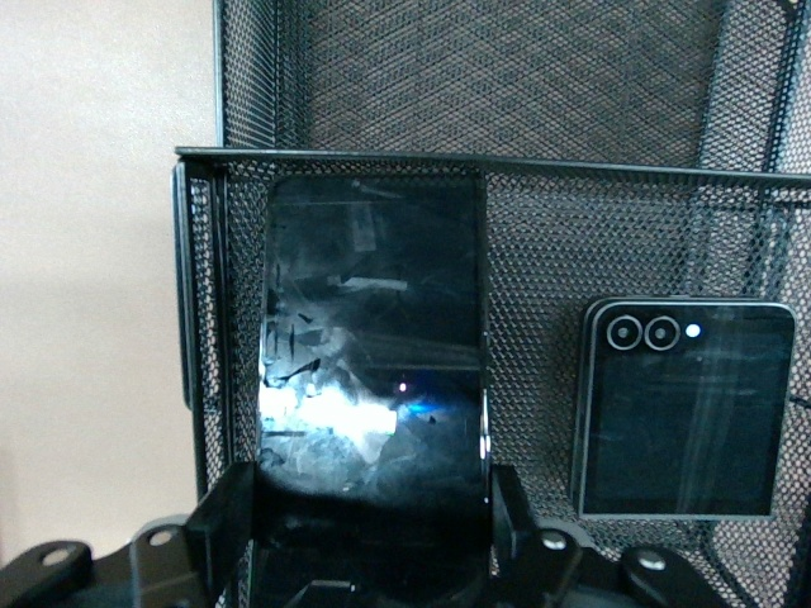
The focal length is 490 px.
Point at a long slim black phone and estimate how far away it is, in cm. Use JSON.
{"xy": [370, 367], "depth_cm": 15.1}
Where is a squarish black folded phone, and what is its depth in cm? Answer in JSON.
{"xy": [683, 412], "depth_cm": 17.4}
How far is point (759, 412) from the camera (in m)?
0.174
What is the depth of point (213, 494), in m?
0.131
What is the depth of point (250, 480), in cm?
14.3
